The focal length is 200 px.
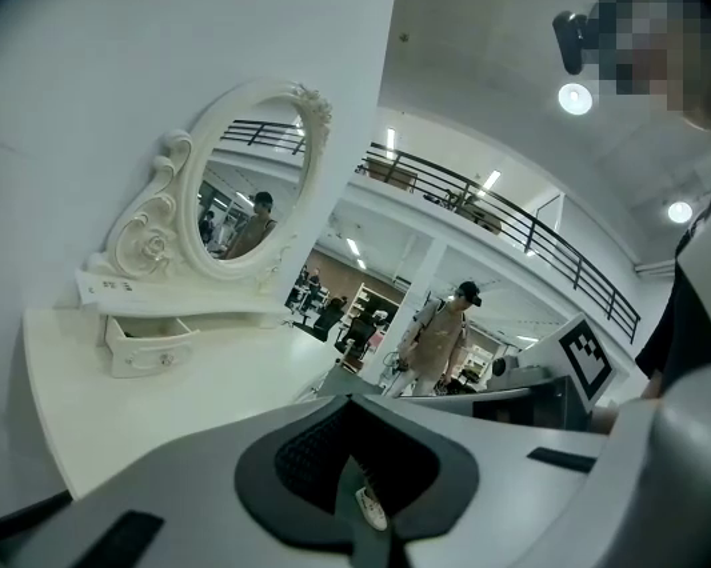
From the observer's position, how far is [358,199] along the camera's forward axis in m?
3.06

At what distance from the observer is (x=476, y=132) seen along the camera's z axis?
3.06 metres

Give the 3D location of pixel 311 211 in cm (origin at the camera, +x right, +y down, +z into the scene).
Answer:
(-20.5, -34.7, 91.6)

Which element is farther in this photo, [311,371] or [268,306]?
[268,306]

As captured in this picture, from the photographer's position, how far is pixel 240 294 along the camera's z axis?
2.287 ft

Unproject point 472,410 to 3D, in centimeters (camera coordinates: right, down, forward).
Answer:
(7.8, 8.1, 10.7)

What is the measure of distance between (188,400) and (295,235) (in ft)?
2.47

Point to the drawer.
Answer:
(147, 342)

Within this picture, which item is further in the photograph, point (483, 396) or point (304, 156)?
point (304, 156)

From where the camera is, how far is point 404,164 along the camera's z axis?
3225mm

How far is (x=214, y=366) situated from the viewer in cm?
36.9

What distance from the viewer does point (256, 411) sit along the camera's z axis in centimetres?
31.5

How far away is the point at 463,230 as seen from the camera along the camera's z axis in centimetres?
276.6

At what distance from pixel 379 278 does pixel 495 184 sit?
11.290 feet

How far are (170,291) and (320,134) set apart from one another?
2.371ft

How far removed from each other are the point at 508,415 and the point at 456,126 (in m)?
4.79

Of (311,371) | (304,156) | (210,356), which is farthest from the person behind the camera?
(304,156)

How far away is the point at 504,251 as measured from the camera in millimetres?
2685
